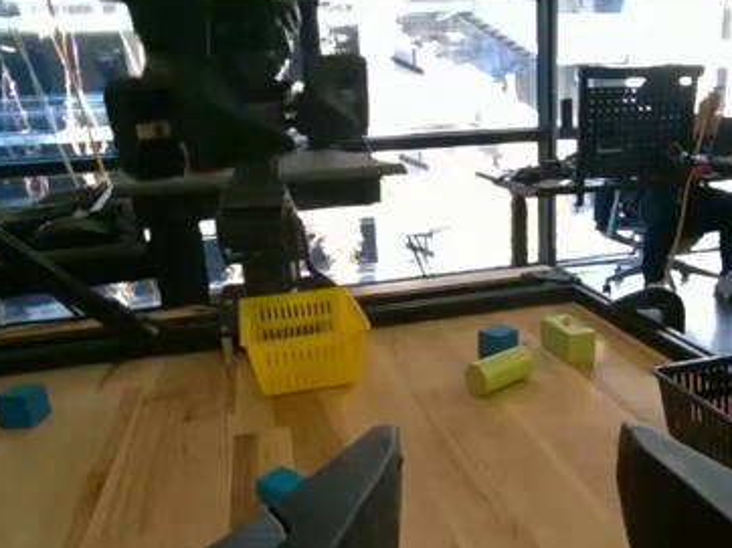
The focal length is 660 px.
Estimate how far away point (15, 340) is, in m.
0.726
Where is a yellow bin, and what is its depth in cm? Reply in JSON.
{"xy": [306, 350], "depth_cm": 58.8}
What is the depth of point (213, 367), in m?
0.676
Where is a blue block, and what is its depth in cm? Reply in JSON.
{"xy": [23, 407], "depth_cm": 54.8}
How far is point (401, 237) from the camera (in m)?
3.456
